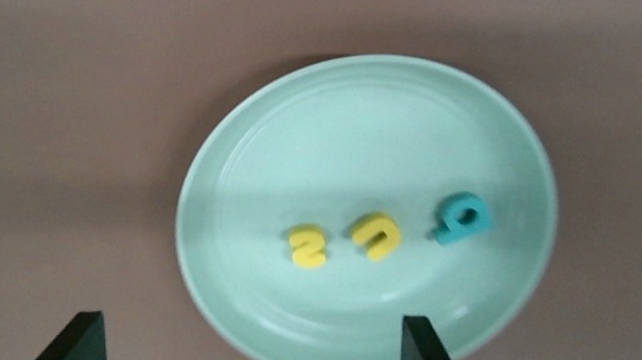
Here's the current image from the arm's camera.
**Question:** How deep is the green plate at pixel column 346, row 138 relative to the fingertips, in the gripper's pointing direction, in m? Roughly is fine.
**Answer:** 0.11

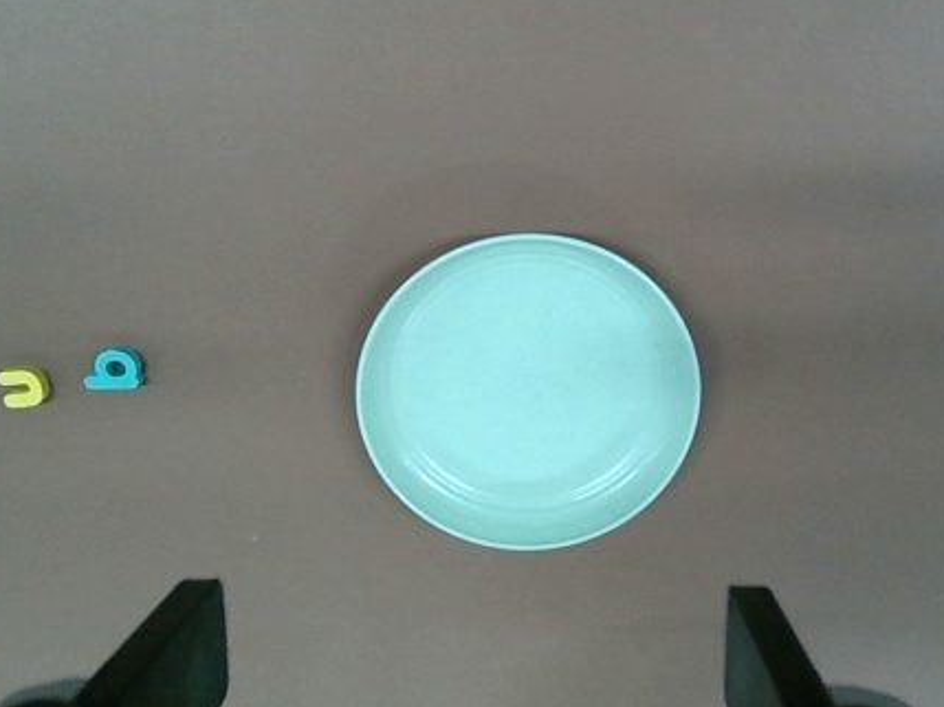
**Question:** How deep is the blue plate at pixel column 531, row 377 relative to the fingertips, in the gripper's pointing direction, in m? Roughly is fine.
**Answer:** 0.34

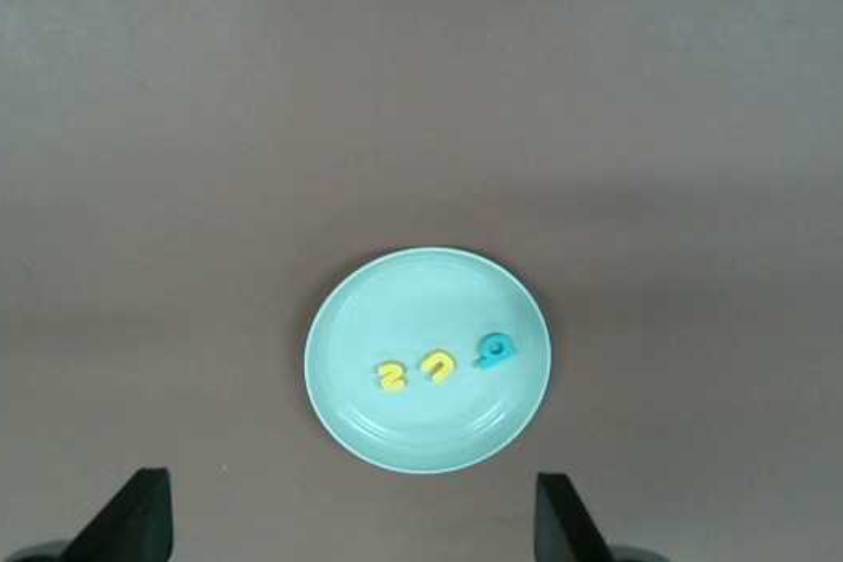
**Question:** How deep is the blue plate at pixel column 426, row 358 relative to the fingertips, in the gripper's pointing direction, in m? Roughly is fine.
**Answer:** 0.35

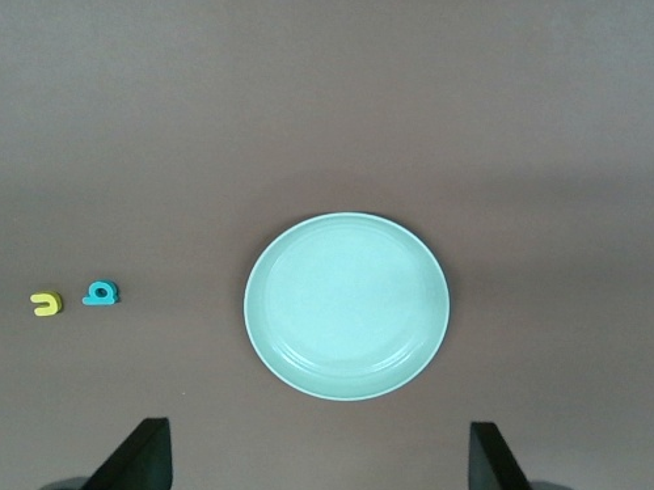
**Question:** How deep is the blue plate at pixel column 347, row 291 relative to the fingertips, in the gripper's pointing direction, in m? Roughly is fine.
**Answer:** 0.34

